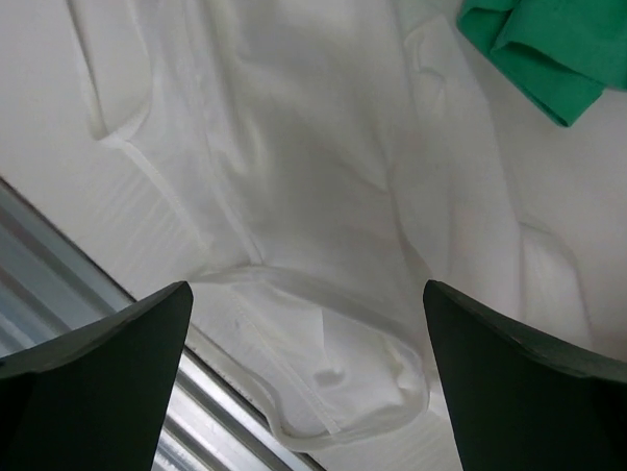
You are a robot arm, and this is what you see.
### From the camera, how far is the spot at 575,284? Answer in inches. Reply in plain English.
The estimated depth of the spot at 575,284 from the camera is 8.0 in.

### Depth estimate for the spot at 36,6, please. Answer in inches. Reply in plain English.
The spot at 36,6 has a depth from the camera of 8.2 in.

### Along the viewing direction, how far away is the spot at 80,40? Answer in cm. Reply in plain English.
The camera is separated from the spot at 80,40 by 20.9 cm.

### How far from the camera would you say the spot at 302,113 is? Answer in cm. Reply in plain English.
The estimated depth of the spot at 302,113 from the camera is 20.4 cm.

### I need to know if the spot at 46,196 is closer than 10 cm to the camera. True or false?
False

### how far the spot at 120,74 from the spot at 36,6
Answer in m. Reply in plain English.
The spot at 120,74 and the spot at 36,6 are 0.054 m apart.

